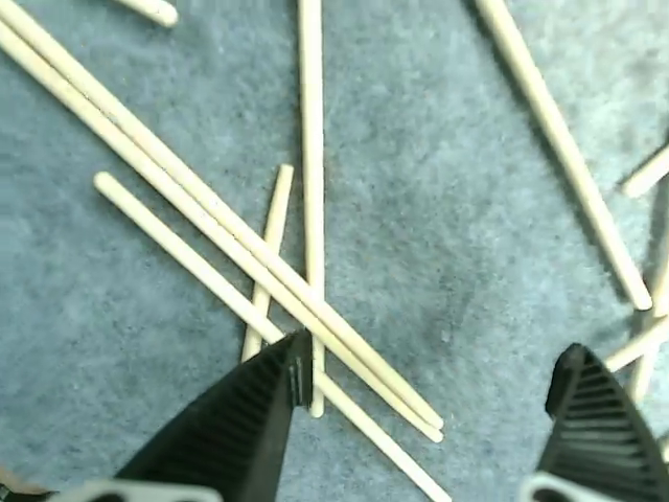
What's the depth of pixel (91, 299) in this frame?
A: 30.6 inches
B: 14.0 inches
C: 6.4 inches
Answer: C
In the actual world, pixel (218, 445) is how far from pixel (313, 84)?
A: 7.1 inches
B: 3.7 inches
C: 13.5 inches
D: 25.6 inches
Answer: B
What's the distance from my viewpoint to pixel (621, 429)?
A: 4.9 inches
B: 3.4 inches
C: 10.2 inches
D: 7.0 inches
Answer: B
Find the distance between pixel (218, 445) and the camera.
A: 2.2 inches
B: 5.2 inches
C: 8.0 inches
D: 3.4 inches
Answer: D
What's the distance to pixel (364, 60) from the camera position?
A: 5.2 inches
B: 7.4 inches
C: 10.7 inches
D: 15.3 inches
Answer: A
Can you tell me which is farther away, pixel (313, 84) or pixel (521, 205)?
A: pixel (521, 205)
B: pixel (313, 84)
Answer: A
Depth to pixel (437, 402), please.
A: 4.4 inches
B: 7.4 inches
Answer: B
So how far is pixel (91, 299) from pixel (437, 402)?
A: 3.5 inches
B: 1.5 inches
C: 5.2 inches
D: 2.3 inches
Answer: C
